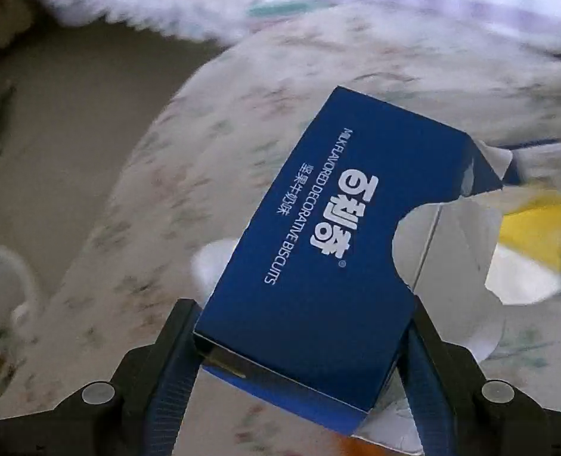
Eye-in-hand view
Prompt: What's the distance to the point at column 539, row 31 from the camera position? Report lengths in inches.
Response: Around 8.3 inches.

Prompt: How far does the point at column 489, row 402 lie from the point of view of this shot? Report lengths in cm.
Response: Around 6.9 centimeters.

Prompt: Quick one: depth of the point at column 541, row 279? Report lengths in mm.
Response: Around 170 millimeters.

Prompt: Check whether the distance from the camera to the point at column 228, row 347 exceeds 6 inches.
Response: Nope.

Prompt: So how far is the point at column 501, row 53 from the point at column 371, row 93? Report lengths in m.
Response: Around 0.107 meters.

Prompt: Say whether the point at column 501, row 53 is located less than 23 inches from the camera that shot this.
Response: Yep.

